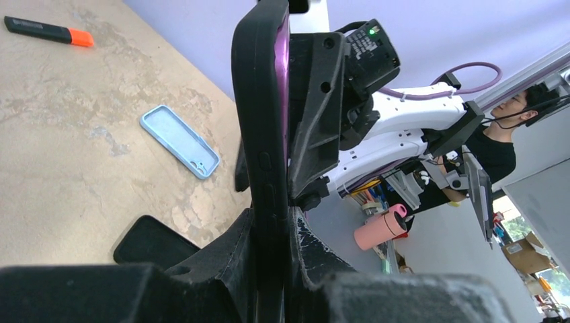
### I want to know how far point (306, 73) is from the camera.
0.214 meters

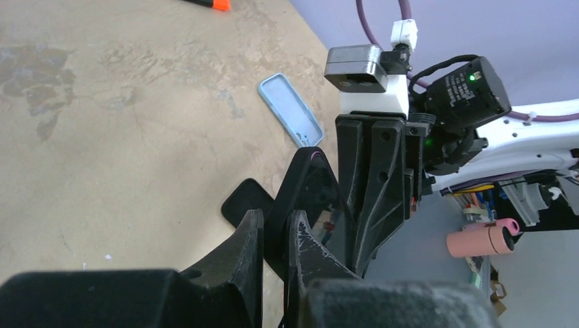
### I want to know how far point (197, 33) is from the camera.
0.477 meters

